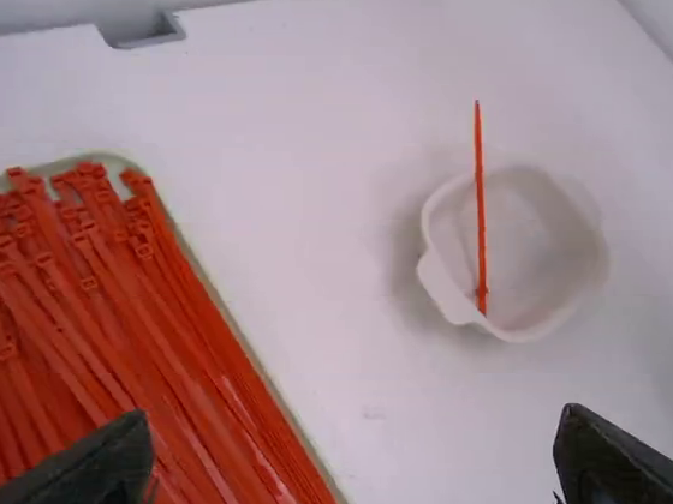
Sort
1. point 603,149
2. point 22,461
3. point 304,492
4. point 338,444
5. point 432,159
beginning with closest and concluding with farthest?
1. point 22,461
2. point 304,492
3. point 338,444
4. point 432,159
5. point 603,149

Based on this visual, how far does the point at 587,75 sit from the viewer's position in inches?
25.48

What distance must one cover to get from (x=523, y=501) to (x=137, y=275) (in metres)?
0.32

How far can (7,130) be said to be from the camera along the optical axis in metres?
0.32

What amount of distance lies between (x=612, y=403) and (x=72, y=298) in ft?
1.42

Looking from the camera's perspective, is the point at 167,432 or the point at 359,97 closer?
the point at 167,432

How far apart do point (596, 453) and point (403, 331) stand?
287 millimetres

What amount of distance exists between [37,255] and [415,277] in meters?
0.27

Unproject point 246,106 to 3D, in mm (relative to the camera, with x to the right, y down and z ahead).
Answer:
(-76, -124, 404)

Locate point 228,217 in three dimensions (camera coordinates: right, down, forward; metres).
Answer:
(-0.079, -0.025, 0.351)

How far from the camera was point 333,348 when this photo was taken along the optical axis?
0.34 metres

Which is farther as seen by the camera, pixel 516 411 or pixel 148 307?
pixel 516 411

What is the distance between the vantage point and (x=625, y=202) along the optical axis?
0.55 metres

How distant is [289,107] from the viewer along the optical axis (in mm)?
420

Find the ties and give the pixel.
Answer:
(65, 318)

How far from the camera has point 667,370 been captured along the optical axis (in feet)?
1.47

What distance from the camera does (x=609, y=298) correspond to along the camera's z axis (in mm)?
463

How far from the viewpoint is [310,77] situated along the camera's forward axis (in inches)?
17.55
